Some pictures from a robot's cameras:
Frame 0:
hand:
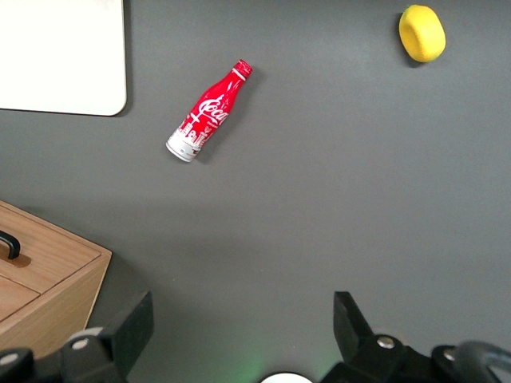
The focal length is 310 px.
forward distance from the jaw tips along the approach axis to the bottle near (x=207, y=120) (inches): 13.7
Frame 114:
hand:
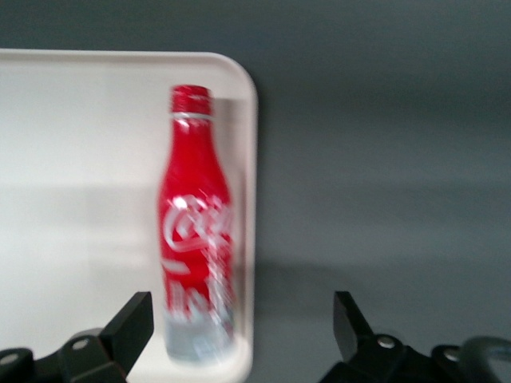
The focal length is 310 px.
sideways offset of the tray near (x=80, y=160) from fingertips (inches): left: 5.3
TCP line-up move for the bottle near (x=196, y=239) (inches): left: 1.3 and up: 0.6
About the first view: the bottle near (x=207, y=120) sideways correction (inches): left: 2.9
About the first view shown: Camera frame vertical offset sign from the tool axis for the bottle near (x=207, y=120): up
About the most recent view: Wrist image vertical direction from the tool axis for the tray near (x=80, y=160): up
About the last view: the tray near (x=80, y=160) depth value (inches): 9.7
